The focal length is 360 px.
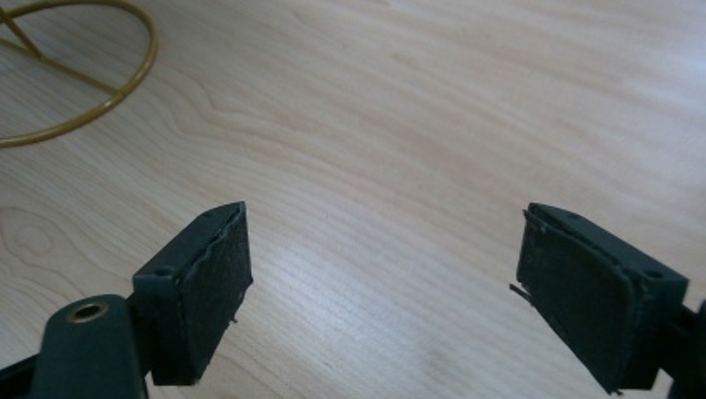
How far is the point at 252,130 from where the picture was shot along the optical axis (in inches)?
9.08

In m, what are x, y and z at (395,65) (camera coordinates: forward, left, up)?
(0.261, -0.031, 0.097)

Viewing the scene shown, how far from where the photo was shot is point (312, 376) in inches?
6.18

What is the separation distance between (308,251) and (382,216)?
0.144 feet

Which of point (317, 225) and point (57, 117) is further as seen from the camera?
point (57, 117)

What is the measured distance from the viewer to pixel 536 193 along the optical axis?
205 mm

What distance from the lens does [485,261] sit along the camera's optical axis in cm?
18.4

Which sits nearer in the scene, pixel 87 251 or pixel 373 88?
pixel 87 251

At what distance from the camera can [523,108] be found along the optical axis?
0.239 metres

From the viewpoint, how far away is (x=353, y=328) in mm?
167

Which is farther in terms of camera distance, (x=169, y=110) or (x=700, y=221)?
(x=169, y=110)

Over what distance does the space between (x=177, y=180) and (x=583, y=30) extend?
0.318 meters

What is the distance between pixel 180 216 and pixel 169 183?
0.085ft

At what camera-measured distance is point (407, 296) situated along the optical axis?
175 millimetres

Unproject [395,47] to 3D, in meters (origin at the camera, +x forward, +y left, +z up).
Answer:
(0.273, -0.032, 0.115)

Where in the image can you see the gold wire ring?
(124, 92)

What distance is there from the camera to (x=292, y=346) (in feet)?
0.537
